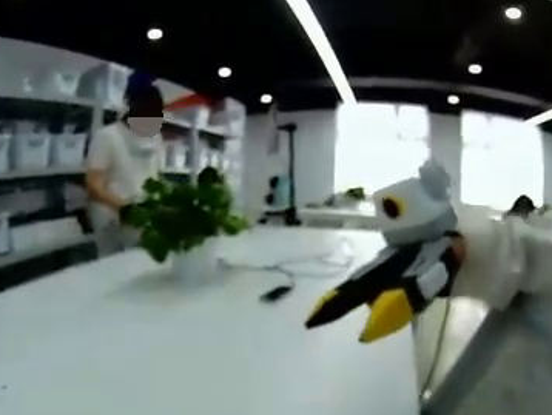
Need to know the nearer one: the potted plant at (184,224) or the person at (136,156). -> The potted plant, it seems.
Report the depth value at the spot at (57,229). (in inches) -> The depth is 87.0 in.
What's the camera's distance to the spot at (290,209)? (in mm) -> About 2328 mm.
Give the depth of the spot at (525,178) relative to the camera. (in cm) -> Its depth is about 432.8 cm.
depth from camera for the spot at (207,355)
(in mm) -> Depth: 486 mm.
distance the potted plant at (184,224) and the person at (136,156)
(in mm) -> About 944 mm apart.
